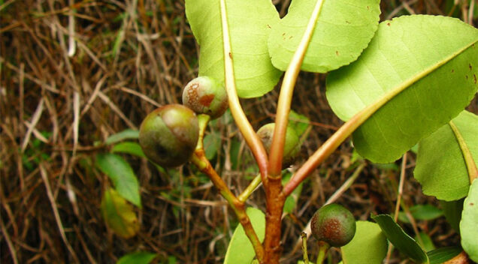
the green leaf @ (120,176) distance from viewpoint: 0.265 m
the reddish stem @ (231,200) distance from lens: 0.111 m
the yellowing leaf @ (119,214) range from camera: 0.272 m
distance from the green leaf @ (120,176) to the reddish stem @ (231,200): 0.163 m
